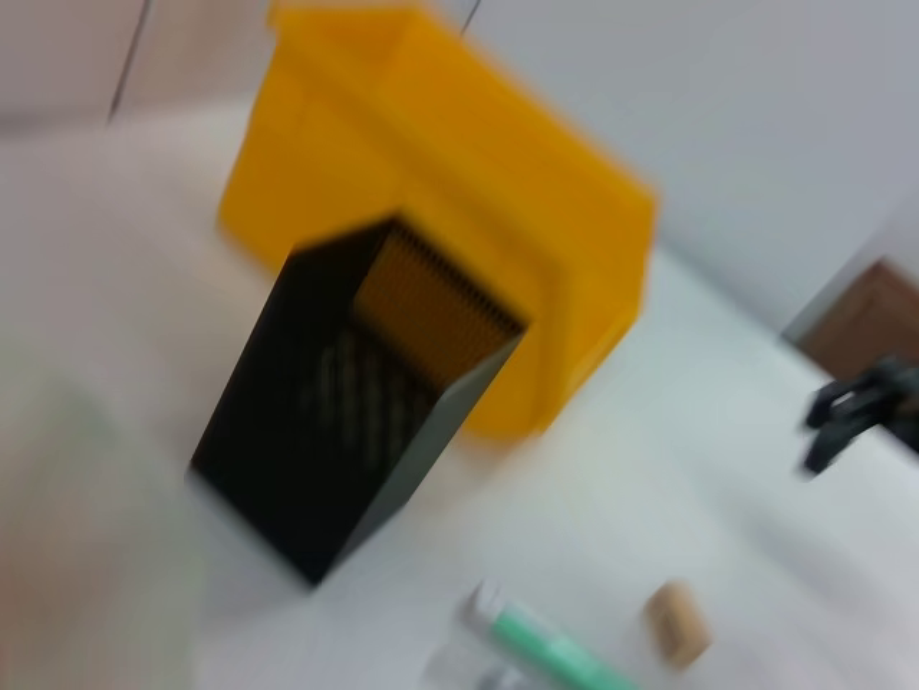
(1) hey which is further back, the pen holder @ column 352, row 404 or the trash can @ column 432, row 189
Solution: the trash can
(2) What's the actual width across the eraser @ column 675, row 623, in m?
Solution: 0.027 metres
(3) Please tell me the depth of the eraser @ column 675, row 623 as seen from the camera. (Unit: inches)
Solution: 17.0 inches
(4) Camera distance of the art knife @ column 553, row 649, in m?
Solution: 0.408 metres
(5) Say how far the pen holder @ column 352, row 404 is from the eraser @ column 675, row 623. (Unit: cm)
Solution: 22.0 centimetres
